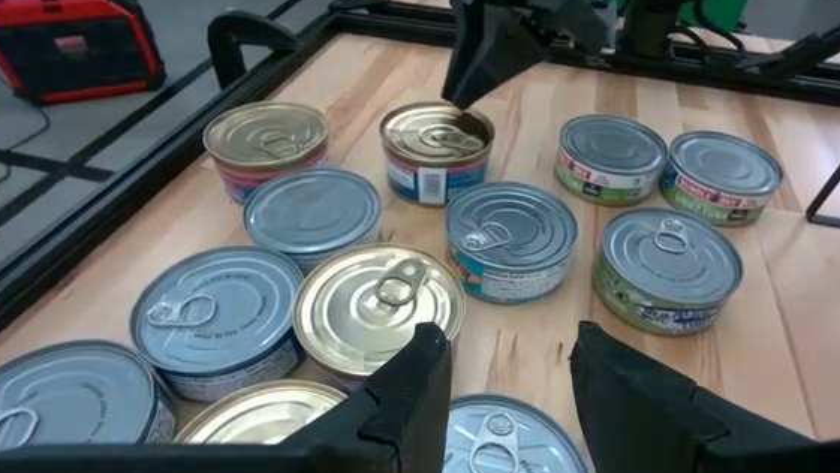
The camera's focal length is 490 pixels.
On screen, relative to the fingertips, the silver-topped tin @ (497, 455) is lower.
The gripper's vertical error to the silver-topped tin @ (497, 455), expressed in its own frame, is 0.09 meters down.
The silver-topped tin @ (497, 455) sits 0.12 meters from the gripper's fingertips.
